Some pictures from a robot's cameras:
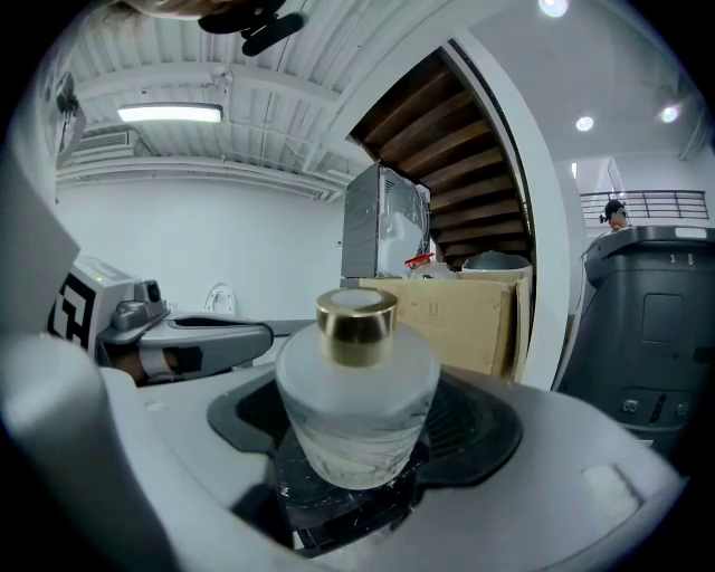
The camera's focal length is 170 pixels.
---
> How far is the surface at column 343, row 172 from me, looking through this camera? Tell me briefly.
About 2.10 m from the camera.
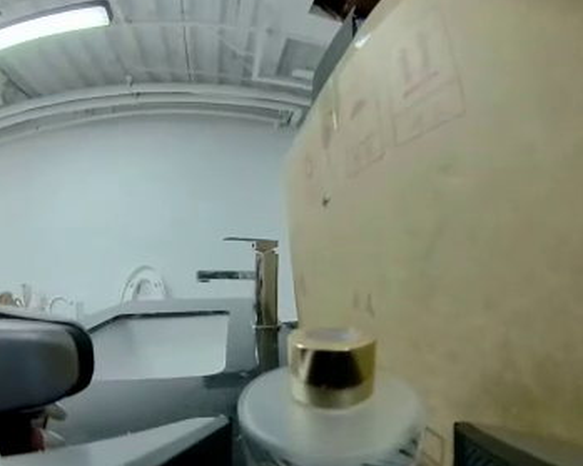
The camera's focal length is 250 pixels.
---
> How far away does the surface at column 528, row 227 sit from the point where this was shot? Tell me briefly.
0.07 m, roughly.
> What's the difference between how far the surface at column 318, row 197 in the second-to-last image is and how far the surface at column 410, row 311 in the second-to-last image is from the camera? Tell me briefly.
Close to 2.21 m.
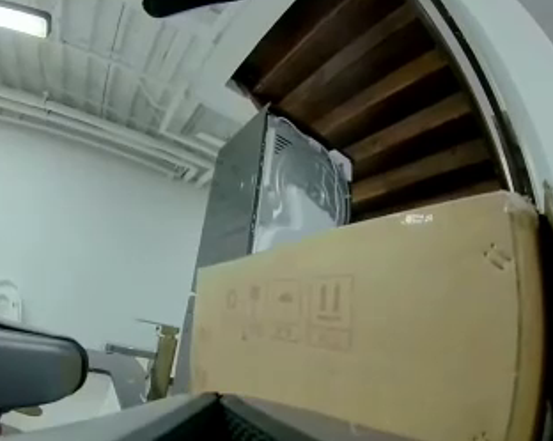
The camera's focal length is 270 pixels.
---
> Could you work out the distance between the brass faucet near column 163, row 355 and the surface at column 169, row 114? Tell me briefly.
Looks like 2.01 m.
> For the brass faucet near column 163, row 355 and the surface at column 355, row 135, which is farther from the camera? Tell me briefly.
It would be the surface at column 355, row 135.
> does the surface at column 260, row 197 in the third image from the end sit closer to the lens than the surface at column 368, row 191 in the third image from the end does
Nope.
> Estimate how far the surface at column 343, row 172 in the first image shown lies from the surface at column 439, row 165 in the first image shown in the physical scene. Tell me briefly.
~1.29 m
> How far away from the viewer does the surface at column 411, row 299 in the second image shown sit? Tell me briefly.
About 0.13 m from the camera.
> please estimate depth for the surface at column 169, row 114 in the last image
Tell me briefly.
I'd say 2.00 m.
